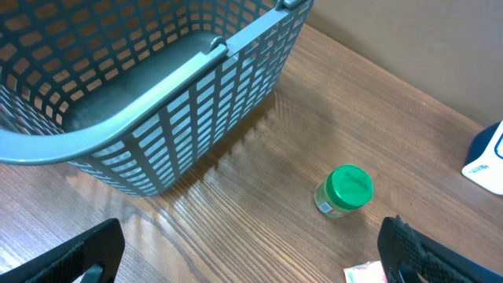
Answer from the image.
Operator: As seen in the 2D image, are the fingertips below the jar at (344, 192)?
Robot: Yes.
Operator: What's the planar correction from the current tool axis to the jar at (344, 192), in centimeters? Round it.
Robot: The gripper should go 14 cm right and 16 cm down.
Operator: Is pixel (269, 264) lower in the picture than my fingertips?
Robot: Yes.
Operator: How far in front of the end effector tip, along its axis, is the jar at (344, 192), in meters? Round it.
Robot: 0.23 m.
